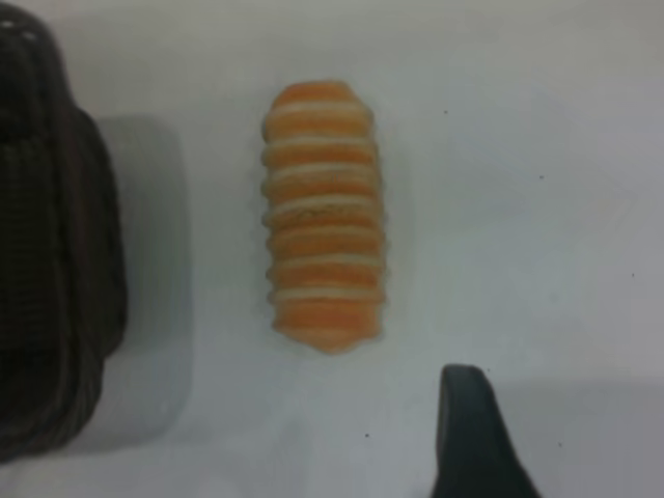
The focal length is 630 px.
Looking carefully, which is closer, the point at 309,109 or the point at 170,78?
the point at 309,109

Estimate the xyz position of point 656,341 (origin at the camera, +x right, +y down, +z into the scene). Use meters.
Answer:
(0.161, 0.043, 0.312)

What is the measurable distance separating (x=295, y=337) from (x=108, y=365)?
11.9 centimetres

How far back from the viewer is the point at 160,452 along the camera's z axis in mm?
338

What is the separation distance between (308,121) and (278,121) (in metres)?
0.017

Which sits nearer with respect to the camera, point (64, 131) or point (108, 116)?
point (64, 131)

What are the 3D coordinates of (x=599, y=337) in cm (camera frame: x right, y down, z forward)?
(13.6, 4.2, 31.7)

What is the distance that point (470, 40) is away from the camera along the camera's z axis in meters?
0.373

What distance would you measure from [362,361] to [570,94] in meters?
0.187

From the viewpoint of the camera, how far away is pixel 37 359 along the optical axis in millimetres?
351

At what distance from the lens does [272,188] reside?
0.330m

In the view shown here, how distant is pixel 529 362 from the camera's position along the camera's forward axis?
12.56 inches

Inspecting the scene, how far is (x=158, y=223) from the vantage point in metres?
0.374

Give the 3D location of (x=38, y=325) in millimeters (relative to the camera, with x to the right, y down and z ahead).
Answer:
(-160, 40, 354)

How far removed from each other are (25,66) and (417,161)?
0.202 meters

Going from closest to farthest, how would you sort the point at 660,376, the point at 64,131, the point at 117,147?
the point at 64,131 → the point at 660,376 → the point at 117,147

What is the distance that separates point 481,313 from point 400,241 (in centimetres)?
5.8

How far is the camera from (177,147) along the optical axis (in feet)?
1.268

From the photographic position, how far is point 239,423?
33.5 cm

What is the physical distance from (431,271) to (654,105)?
150 millimetres

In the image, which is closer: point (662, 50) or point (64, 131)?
point (64, 131)

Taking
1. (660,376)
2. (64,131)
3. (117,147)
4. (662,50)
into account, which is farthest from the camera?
(117,147)

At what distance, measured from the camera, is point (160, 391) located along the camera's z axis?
1.139ft
